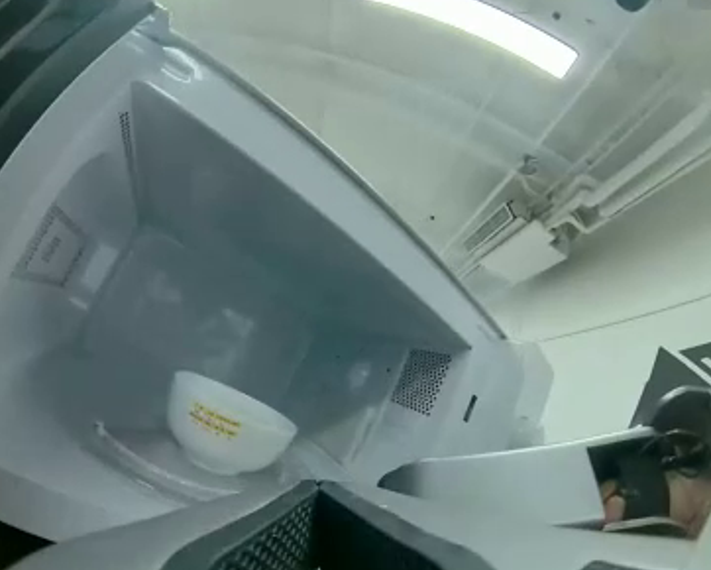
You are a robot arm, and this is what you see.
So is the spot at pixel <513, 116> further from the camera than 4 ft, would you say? yes
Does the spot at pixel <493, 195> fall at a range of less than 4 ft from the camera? no
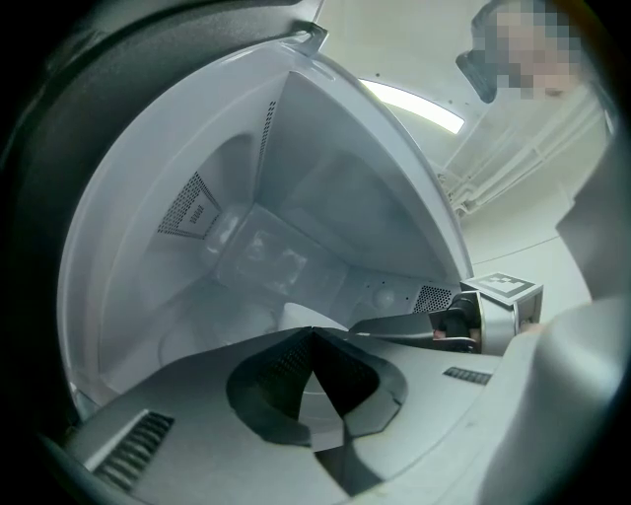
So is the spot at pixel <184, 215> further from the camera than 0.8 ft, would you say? no
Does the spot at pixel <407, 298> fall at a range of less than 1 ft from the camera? yes
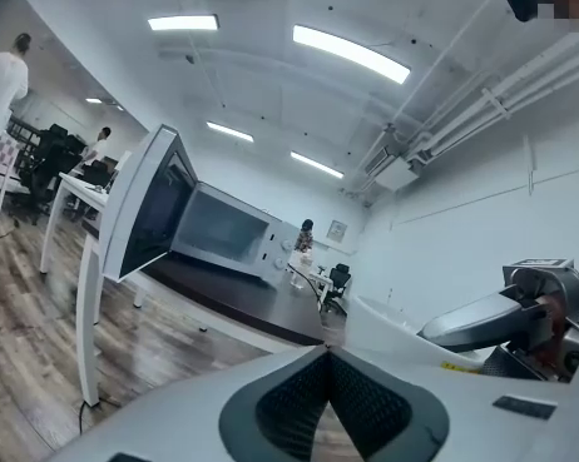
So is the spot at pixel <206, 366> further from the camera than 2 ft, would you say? yes
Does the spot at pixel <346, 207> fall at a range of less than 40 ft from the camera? yes
